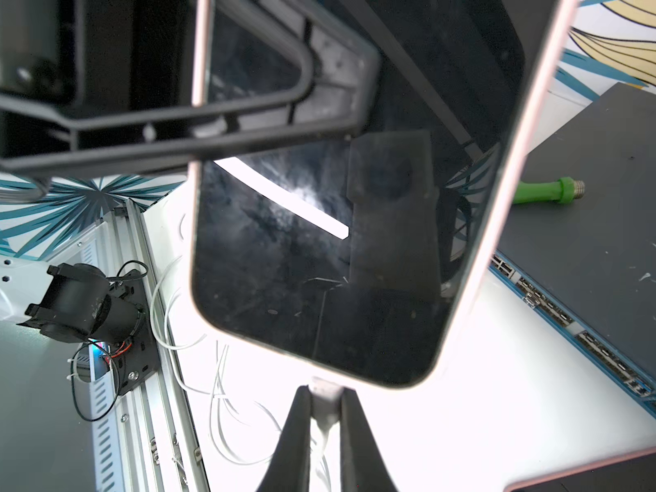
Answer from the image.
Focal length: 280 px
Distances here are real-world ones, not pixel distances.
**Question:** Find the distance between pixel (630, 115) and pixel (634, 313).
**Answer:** 243 mm

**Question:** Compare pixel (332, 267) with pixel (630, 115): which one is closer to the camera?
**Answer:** pixel (332, 267)

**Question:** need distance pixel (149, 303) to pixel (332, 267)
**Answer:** 512 mm

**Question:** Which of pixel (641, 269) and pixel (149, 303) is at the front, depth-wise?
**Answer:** pixel (641, 269)

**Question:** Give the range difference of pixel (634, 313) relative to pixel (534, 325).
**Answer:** -55 mm

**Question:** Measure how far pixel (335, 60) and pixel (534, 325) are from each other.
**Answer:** 362 mm

